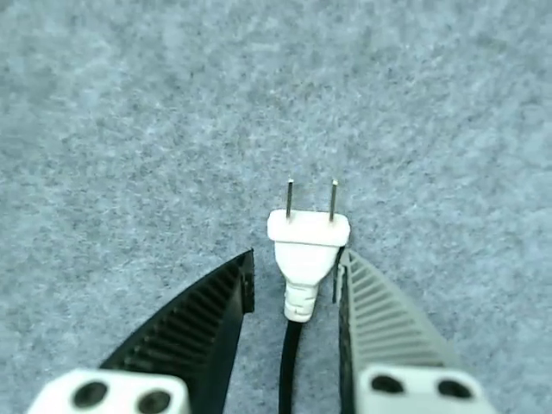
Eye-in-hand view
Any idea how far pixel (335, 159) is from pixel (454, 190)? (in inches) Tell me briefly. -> That's roughly 1.5 inches.
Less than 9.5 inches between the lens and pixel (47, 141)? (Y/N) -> Y
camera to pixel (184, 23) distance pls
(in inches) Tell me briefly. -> Roughly 4.1 inches from the viewpoint.
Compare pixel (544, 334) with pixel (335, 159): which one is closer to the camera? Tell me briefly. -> Pixel (335, 159) is closest.
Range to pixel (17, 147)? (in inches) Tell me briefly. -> 4.7 inches from the camera.
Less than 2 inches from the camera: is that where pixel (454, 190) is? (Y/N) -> N
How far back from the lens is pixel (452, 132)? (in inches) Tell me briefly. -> It's roughly 4.4 inches from the lens.
